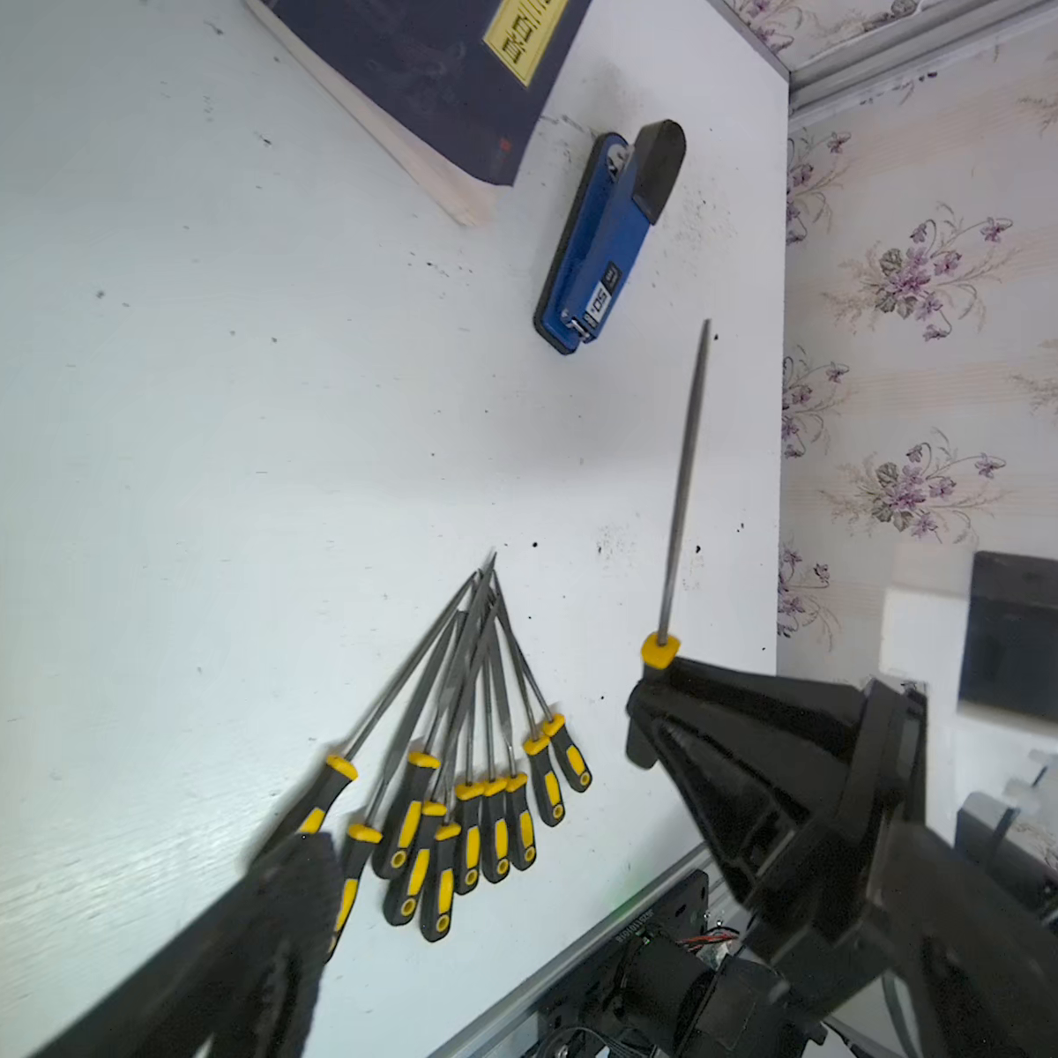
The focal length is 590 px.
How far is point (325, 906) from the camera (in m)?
0.09
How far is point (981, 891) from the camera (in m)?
0.08
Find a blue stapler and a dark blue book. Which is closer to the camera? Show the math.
Blue stapler: pixel (629, 170), depth ≈ 39.3 cm
Dark blue book: pixel (441, 71), depth ≈ 31.2 cm
Comparison: 31.2 < 39.3
Closer: dark blue book
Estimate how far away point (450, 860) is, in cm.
35.0
